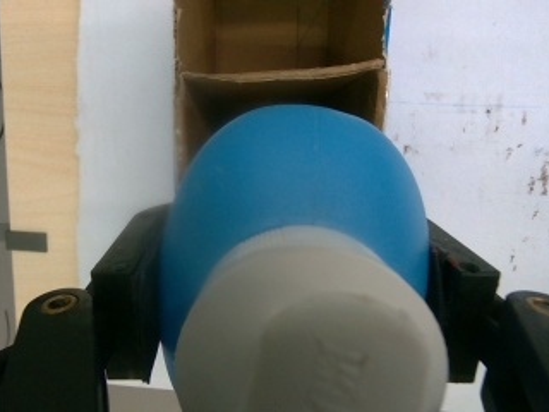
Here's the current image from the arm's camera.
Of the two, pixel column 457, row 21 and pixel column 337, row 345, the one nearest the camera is pixel column 337, row 345.
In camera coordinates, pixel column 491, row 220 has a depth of 36.0 cm.
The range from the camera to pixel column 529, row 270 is 36.9 cm.
